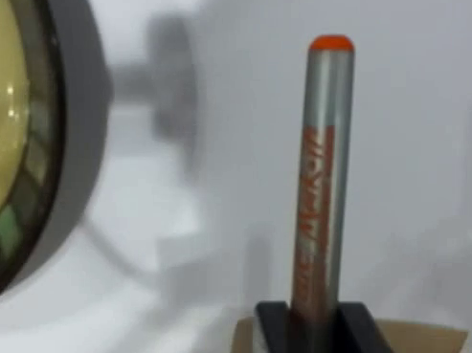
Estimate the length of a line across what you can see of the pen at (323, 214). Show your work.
Real size ≈ 1.1 cm
Edge pixels: (296, 213), (343, 216)
Apparent size = √((343 - 296)² + (216 - 213)²) = 47 px
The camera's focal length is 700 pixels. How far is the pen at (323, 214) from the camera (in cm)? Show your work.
Distance = focal length · real size / apparent size = 700 · 1.1 / 47 = 16.4 cm
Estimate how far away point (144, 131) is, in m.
0.278
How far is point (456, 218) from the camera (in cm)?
29.5
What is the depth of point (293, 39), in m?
0.262
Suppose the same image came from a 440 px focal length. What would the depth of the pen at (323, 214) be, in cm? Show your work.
Distance = focal length · real size / apparent size = 440 · 1.1 / 47 = 10.3 cm
